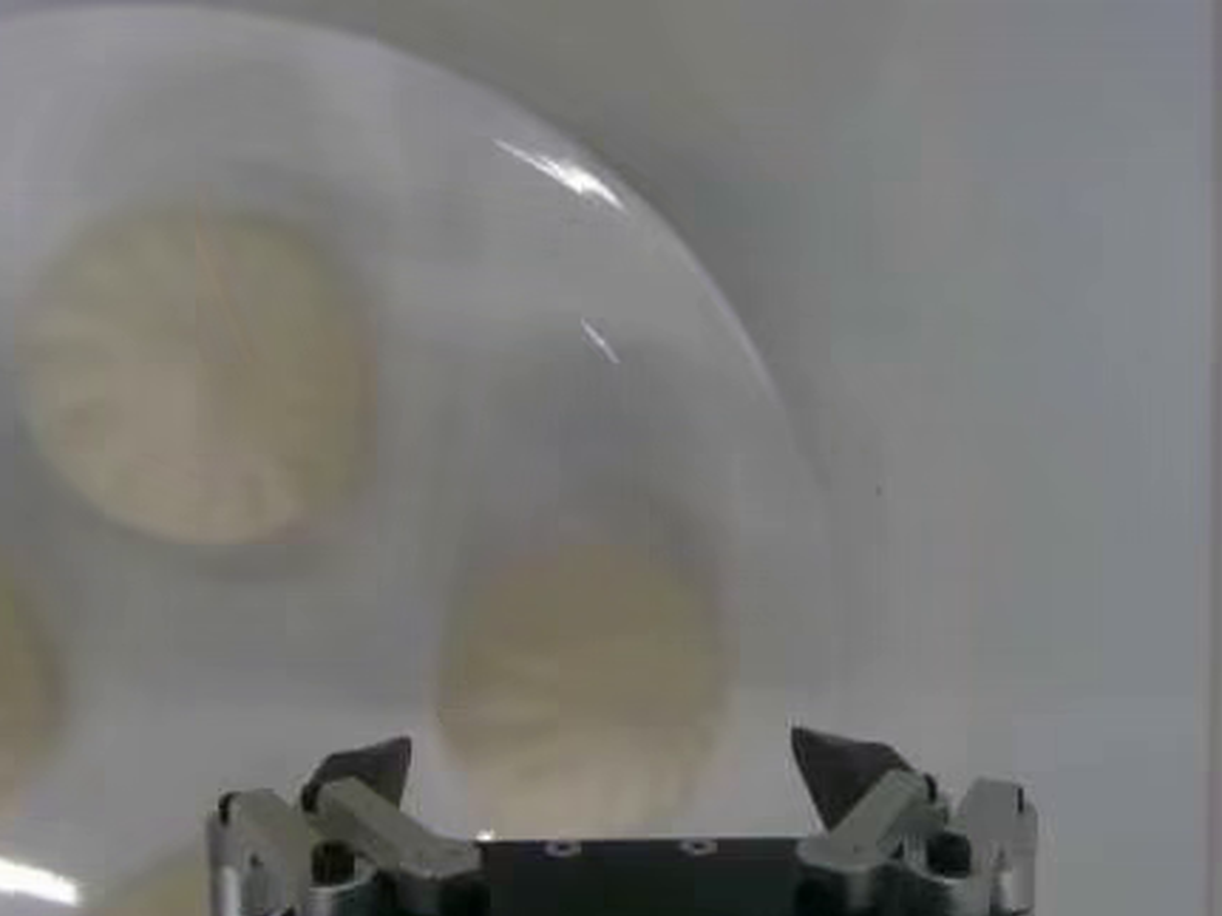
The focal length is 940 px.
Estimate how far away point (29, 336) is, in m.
0.222
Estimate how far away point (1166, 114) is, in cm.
33.2
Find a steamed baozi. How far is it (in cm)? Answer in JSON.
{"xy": [194, 370], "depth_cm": 23.4}
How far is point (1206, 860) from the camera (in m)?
0.341
